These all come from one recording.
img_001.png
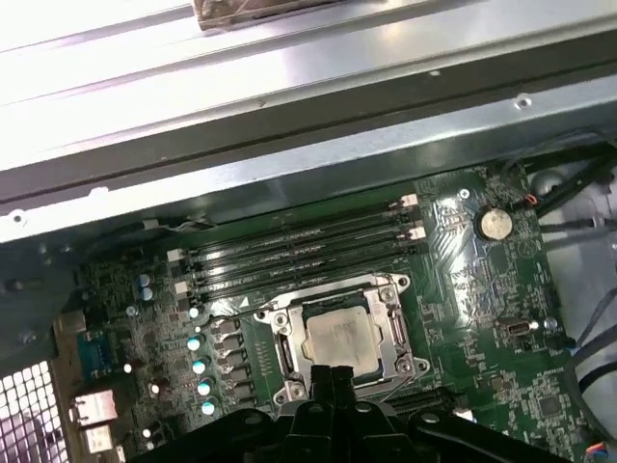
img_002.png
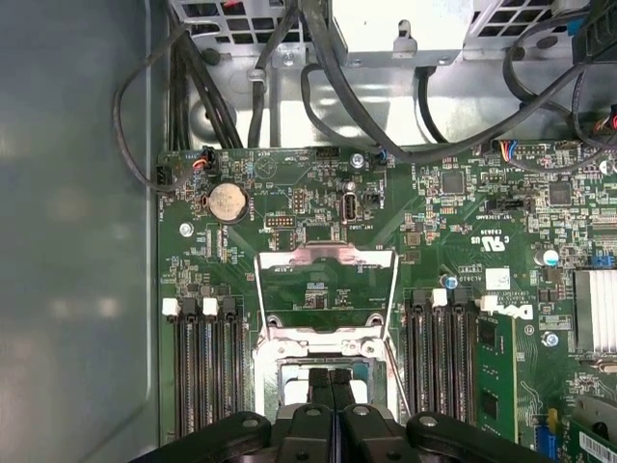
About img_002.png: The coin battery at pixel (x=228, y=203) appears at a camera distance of 20cm.
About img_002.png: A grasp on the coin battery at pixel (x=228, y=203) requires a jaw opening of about 2cm.
